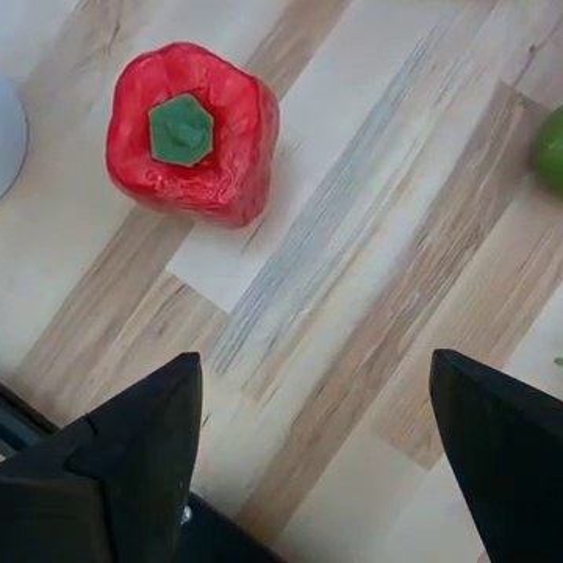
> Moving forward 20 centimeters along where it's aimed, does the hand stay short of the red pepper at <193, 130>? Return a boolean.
false
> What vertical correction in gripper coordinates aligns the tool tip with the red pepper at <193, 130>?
up by 4.5 centimeters
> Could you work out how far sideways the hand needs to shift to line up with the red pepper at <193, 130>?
left by 4.0 centimeters
